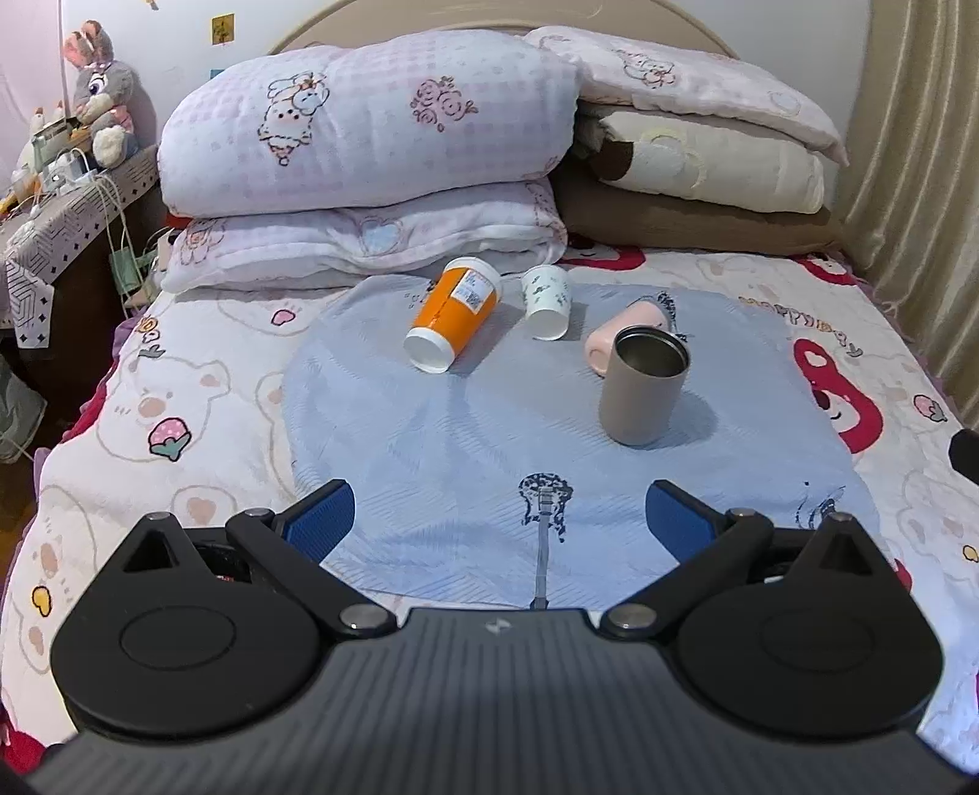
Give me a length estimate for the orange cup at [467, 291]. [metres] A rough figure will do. I'd put the orange cup at [467, 291] at 0.16 metres.
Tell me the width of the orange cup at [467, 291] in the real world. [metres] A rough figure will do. Looks like 0.07 metres.
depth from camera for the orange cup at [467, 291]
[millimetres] It's 538 millimetres away.
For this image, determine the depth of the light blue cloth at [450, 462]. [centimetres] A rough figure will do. Its depth is about 44 centimetres.
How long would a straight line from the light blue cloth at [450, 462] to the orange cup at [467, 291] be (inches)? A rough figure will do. Around 8 inches, point to point.
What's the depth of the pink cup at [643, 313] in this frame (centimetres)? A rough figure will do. I'd say 53 centimetres.
